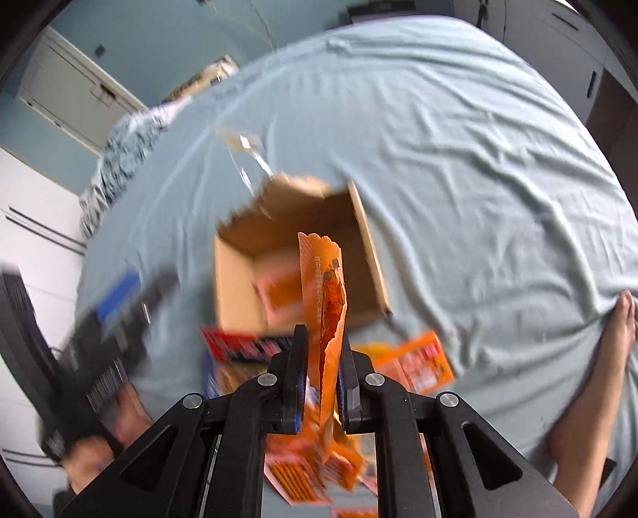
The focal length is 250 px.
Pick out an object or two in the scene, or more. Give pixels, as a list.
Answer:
- orange snack packet (325, 302)
- box (239, 295)

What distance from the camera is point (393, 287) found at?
320 millimetres

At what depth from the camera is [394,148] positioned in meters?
0.399

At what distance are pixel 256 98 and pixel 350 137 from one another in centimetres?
46.5

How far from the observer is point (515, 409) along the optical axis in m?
0.202

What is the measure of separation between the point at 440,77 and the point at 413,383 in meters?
0.627

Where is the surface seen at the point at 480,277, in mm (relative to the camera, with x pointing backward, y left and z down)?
(-277, -202, 16)

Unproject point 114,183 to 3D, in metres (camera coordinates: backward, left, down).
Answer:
(-0.728, 0.859, -0.335)

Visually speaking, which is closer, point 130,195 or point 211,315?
point 211,315

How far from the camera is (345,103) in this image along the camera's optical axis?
0.500 meters

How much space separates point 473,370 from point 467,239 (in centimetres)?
17.1

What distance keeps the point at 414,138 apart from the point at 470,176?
0.128 metres

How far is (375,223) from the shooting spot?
361 millimetres

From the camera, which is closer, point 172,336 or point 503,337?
point 503,337

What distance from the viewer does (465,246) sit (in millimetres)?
297

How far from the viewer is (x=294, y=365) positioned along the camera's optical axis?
0.081 metres

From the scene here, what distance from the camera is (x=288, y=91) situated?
62.1cm

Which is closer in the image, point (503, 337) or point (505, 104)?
point (503, 337)
